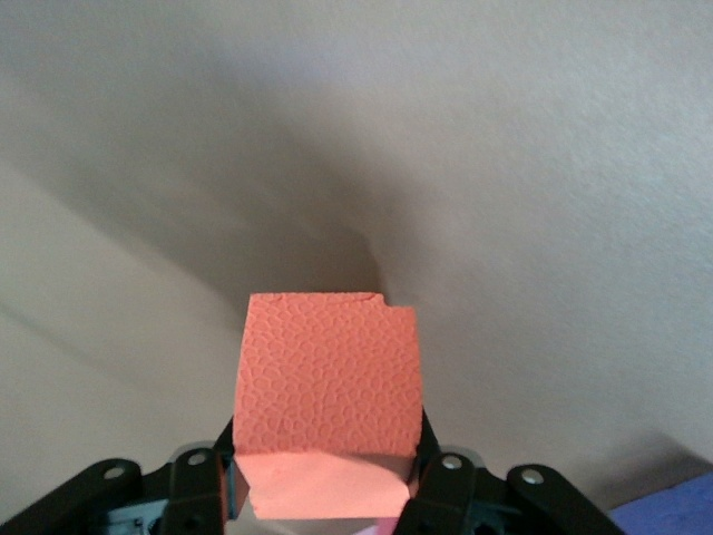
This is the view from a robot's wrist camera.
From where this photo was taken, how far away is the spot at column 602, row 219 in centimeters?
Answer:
Roughly 15.7 centimetres.
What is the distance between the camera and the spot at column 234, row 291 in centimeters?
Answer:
Roughly 20.2 centimetres.
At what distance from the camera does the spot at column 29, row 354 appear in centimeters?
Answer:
Roughly 25.3 centimetres.
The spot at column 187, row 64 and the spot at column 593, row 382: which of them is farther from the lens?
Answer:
The spot at column 593, row 382.
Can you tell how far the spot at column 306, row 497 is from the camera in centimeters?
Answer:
Roughly 14.8 centimetres.
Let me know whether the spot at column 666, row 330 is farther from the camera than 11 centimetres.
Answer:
Yes.
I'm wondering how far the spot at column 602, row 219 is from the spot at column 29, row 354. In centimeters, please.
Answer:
Roughly 30.8 centimetres.
